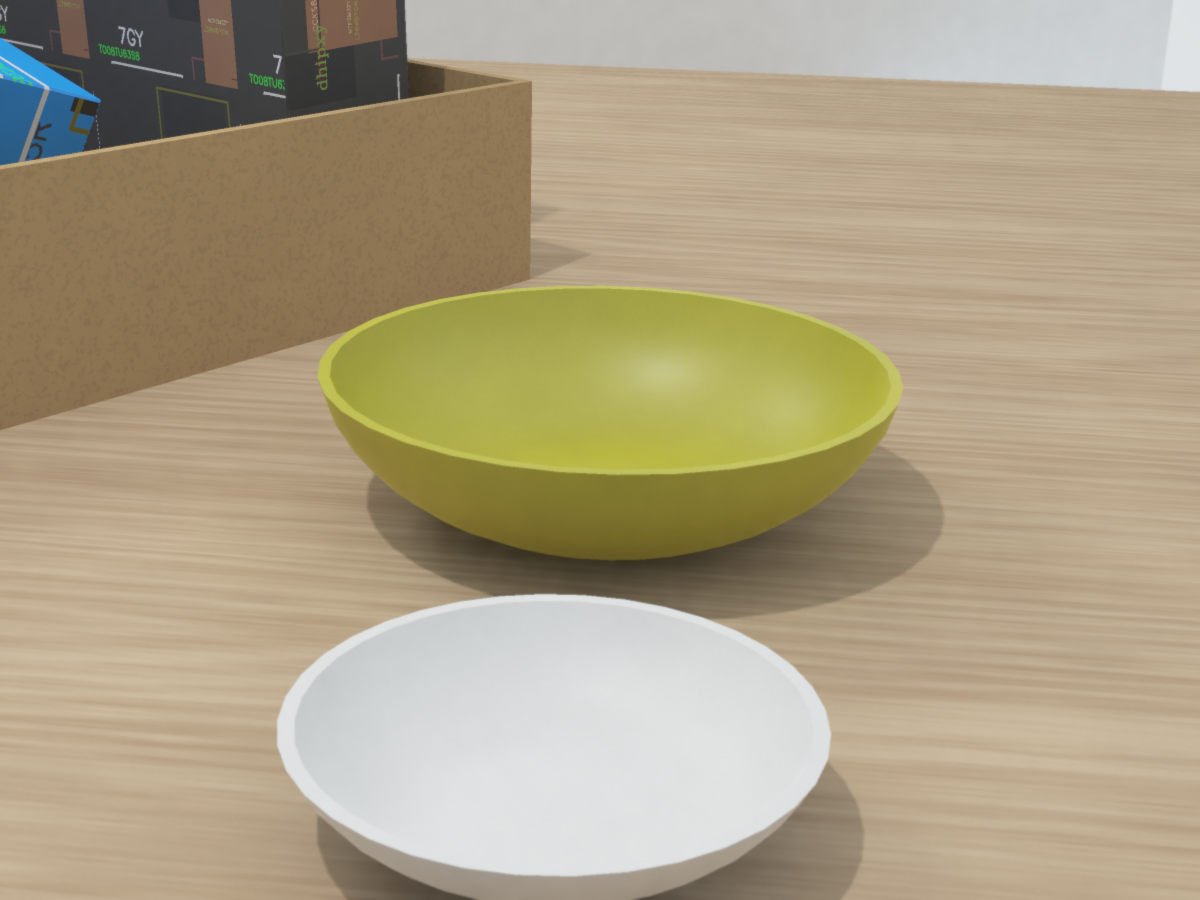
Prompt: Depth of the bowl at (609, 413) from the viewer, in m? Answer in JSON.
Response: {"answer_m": 0.511}

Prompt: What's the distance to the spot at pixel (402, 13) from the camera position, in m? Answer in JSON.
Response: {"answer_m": 0.635}

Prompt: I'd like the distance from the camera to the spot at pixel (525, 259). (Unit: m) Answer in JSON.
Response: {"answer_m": 0.668}

